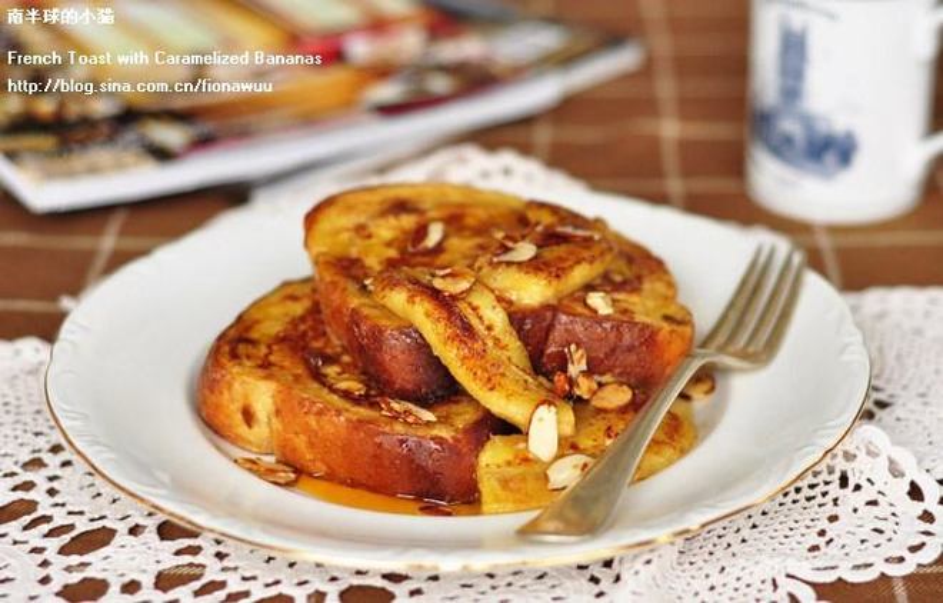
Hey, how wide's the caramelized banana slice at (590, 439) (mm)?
About 25mm.
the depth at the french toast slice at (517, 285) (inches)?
About 25.0in.
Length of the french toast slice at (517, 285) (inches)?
About 4.5in.
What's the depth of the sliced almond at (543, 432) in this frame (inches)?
About 23.7in.
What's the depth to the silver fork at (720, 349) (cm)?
About 67.6cm.
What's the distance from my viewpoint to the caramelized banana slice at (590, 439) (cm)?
About 61.6cm.
